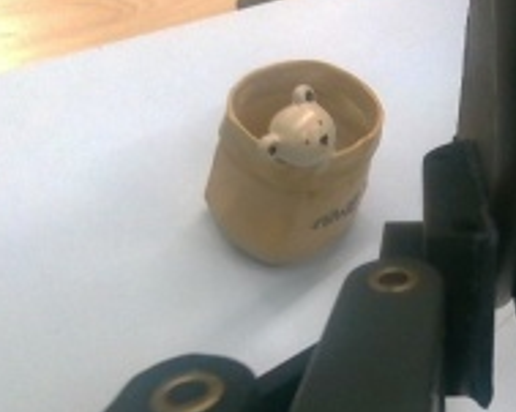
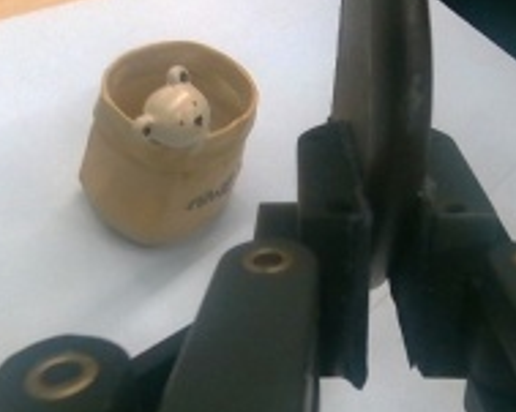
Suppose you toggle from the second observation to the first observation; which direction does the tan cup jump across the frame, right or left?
right
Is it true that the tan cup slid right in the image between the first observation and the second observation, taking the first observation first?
no
